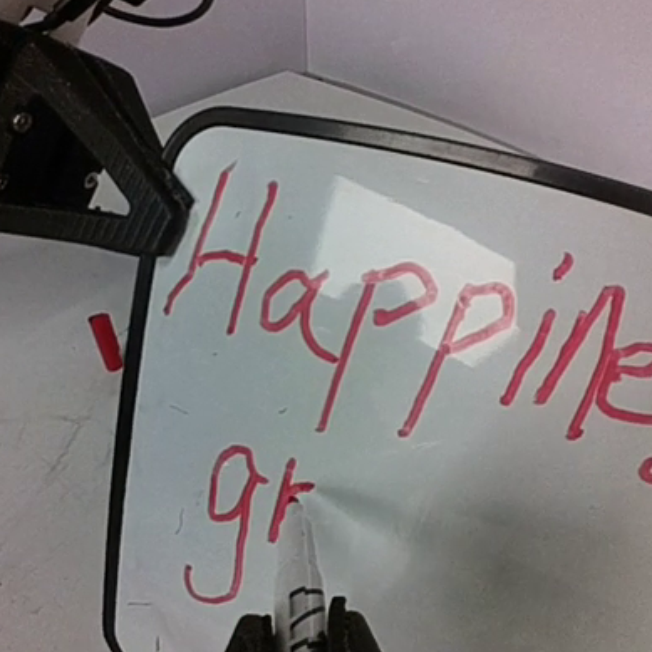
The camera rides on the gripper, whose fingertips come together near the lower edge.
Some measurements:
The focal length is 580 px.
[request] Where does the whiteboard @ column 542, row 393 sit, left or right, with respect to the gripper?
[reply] right
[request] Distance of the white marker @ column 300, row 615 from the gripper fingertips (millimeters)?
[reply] about 8 mm
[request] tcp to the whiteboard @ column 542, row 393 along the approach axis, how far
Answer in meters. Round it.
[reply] about 0.05 m
